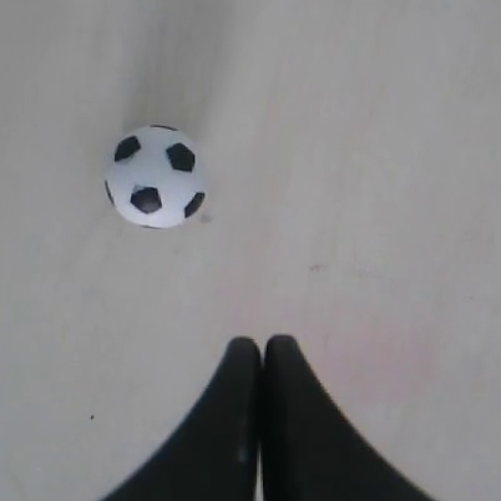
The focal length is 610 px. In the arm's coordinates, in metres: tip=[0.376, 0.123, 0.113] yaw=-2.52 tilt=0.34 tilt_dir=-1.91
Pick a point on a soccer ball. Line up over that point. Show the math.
Soccer ball: at (155, 181)
Spot straight below the gripper: (175, 250)
Error right in the picture ≈ -0.011 m
Error up in the picture ≈ 0.030 m
Picture right, in the arm's axes = (cos(yaw), sin(yaw)) = (cos(-2.52), sin(-2.52)) = (-0.813, -0.582)
Picture up, in the arm's axes = (-sin(yaw), cos(yaw)) = (0.582, -0.813)
Move = error right × picture right + error up × picture up = -0.011 × (-0.813, -0.582) + 0.030 × (0.582, -0.813) = (0.026, -0.018) m
New position = tip + move = (0.376, 0.123) + (0.026, -0.018) = (0.402, 0.105) m
Distance to move = √(0.026² + (-0.018)²) = 0.032 m
Lined up already (within 0.02 m)? 0.032 ≥ 0.02, so no
